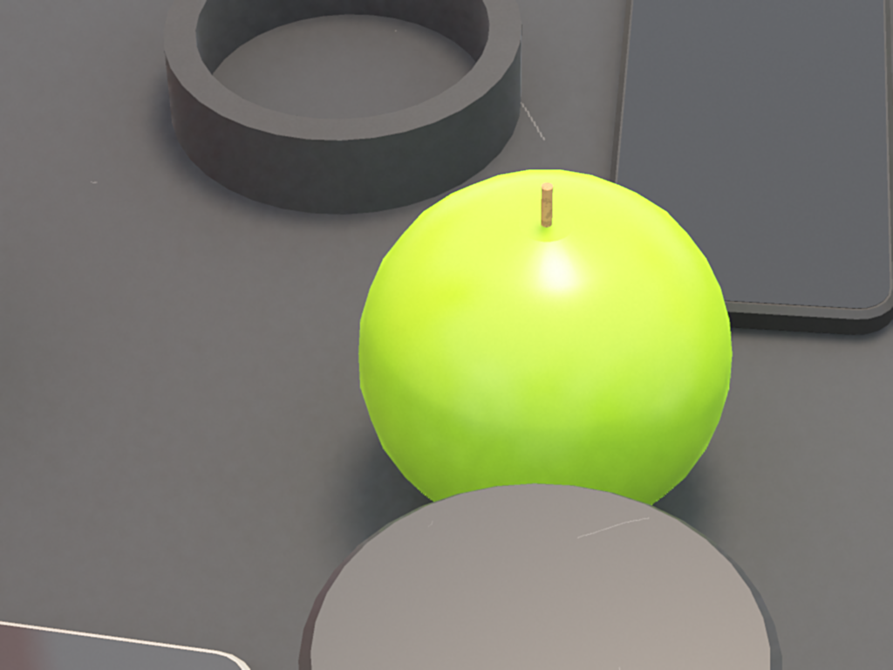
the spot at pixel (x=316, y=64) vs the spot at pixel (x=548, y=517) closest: The spot at pixel (x=548, y=517).
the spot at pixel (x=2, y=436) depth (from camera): 62.5 centimeters.
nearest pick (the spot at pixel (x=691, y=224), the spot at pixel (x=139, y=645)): The spot at pixel (x=139, y=645).
